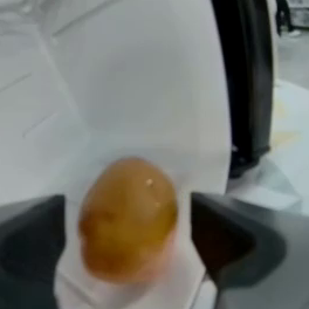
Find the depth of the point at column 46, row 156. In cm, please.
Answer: 20.7 cm, roughly.
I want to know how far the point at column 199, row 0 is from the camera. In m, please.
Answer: 0.098 m or so.
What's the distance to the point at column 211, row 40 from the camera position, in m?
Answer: It's about 0.119 m away.
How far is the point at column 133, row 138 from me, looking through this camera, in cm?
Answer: 22.0 cm from the camera.
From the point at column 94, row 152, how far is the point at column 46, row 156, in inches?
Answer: I'd say 2.6 in.
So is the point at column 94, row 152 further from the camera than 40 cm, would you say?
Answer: no
